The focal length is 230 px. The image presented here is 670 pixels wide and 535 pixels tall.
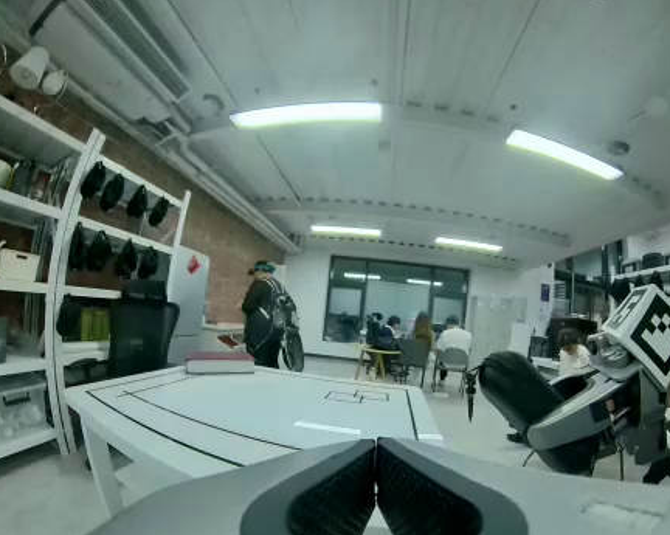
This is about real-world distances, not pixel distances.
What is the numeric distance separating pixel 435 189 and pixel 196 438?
11.712ft

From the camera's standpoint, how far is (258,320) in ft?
7.57

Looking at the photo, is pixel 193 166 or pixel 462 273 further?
pixel 462 273

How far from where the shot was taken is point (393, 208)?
3.81 meters

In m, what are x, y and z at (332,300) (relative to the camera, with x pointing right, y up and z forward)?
(-0.059, -0.685, 4.980)

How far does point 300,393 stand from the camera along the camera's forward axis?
0.58m

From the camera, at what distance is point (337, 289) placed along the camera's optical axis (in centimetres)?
498.9

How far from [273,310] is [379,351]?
1.16 m

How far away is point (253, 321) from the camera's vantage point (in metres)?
2.31

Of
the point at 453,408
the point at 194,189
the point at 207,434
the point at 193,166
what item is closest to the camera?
the point at 207,434

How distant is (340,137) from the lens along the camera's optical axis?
2.54 m

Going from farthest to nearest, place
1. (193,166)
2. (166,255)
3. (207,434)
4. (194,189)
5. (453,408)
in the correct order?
(194,189) → (193,166) → (453,408) → (166,255) → (207,434)

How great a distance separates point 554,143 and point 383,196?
2484 millimetres

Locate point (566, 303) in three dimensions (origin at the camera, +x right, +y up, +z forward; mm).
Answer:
(5407, -571, 3889)

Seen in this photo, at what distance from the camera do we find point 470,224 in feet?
11.60

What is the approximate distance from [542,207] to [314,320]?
4666 millimetres

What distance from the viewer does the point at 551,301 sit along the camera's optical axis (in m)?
3.99

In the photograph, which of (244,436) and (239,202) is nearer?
(244,436)

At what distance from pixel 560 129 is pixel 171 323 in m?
3.60

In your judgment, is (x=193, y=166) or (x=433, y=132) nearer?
(x=433, y=132)

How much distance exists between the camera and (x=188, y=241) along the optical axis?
2981 mm

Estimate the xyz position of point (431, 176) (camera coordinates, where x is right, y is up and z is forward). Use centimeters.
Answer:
(120.5, 123.2, 287.2)

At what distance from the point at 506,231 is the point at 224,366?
4326 mm
